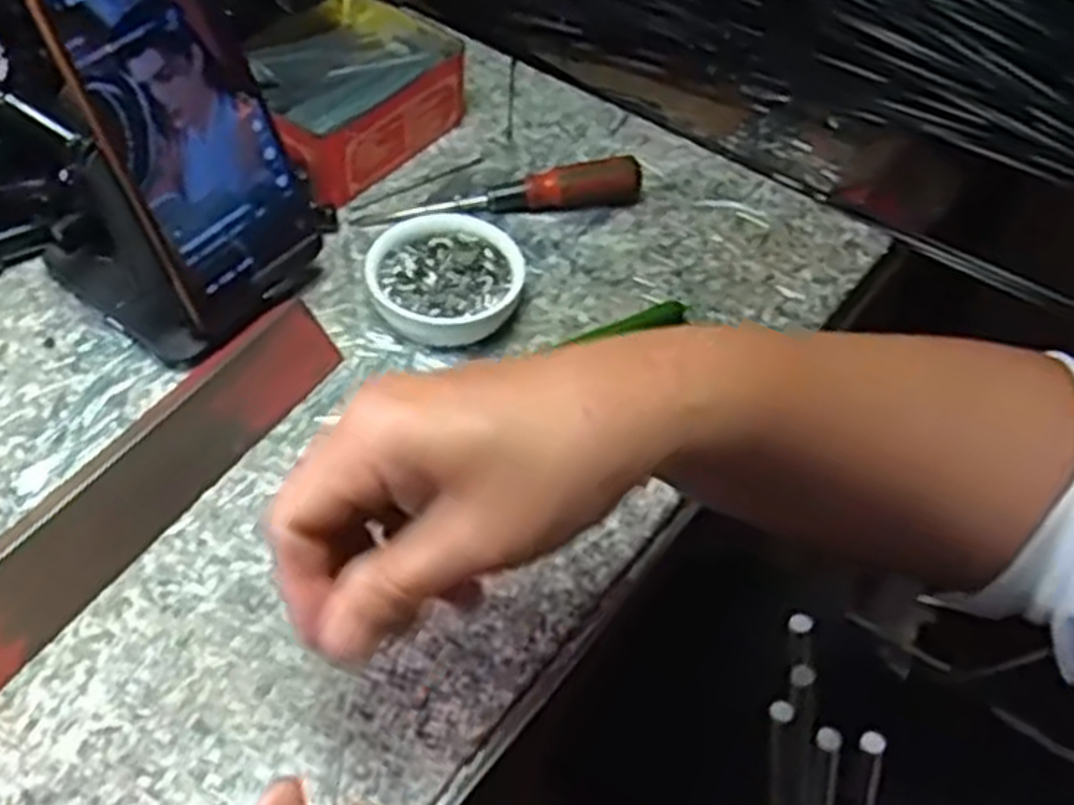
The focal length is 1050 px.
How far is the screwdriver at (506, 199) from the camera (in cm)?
54.5
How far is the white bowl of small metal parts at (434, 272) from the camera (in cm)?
49.3
